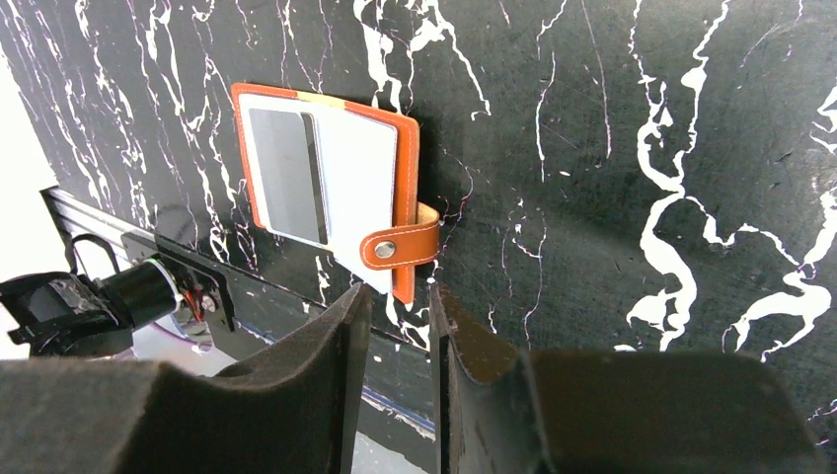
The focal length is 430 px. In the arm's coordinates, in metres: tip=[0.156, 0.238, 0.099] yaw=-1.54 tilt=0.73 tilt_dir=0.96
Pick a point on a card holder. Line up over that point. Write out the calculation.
Card holder: pixel (399, 246)
Where the gripper would land: (502, 213)
Offset right in the picture ≈ -0.030 m
Offset up in the picture ≈ -0.008 m
Picture right, in the arm's axes = (cos(yaw), sin(yaw)) = (cos(-1.54), sin(-1.54)) = (0.031, -1.000)
Picture up, in the arm's axes = (-sin(yaw), cos(yaw)) = (1.000, 0.031)
Move = offset right · picture right + offset up · picture up = -0.030 · (0.031, -1.000) + (-0.008) · (1.000, 0.031) = (-0.009, 0.030) m
Target = tip + move = (0.156, 0.238) + (-0.009, 0.030) = (0.147, 0.268) m
Length of the move = √((-0.009)² + 0.030²) = 0.031 m
Lined up already (within 0.02 m)? 0.031 ≥ 0.02, so no
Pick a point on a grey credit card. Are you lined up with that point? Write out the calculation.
Grey credit card: pixel (283, 128)
Where the gripper would land: (502, 213)
Offset right in the picture ≈ -0.138 m
Offset up in the picture ≈ 0.029 m
Picture right, in the arm's axes = (cos(yaw), sin(yaw)) = (cos(-1.54), sin(-1.54)) = (0.031, -1.000)
Picture up, in the arm's axes = (-sin(yaw), cos(yaw)) = (1.000, 0.031)
Move = offset right · picture right + offset up · picture up = -0.138 · (0.031, -1.000) + 0.029 · (1.000, 0.031) = (0.025, 0.139) m
Target = tip + move = (0.156, 0.238) + (0.025, 0.139) = (0.181, 0.377) m
Length of the move = √(0.025² + 0.139²) = 0.141 m
Lined up (within 0.02 m)? 0.141 ≥ 0.02, so no
